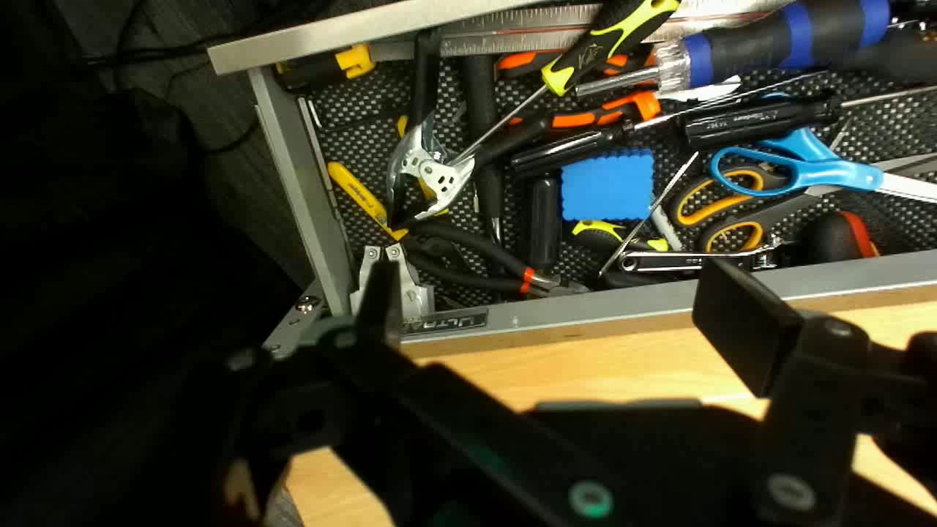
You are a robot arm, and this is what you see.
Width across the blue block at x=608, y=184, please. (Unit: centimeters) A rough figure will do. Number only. 6
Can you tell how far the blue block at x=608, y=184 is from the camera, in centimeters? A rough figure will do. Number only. 38
